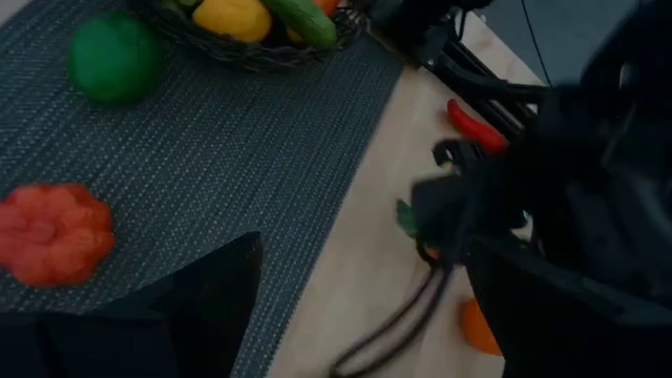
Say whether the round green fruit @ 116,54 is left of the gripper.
yes
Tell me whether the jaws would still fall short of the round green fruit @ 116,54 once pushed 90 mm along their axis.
yes
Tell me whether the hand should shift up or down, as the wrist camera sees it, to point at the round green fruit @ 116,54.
up
